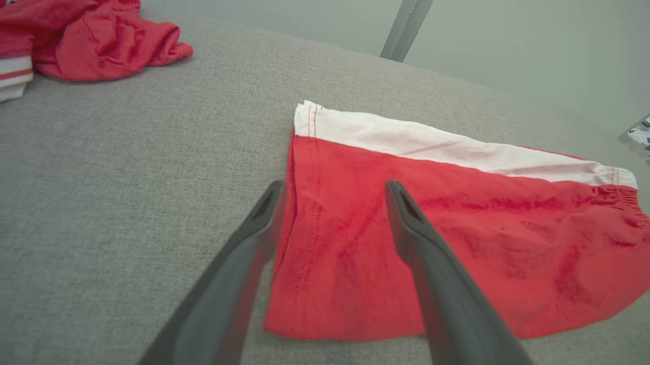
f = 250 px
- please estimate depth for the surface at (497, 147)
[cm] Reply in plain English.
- The camera is separated from the surface at (497, 147) by 21.7 centimeters.
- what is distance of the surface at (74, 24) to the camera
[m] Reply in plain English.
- From where the picture was taken, the surface at (74, 24) is about 0.174 meters away.
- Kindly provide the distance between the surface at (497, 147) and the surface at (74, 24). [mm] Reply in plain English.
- The 3D distance between the surface at (497, 147) and the surface at (74, 24) comes to 358 millimeters.
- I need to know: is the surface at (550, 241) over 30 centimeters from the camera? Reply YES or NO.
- NO.
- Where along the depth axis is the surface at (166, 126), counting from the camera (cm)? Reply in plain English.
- Relative to the camera, the surface at (166, 126) sits at a depth of 17.5 centimeters.
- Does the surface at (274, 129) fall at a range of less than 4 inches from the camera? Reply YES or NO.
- NO.
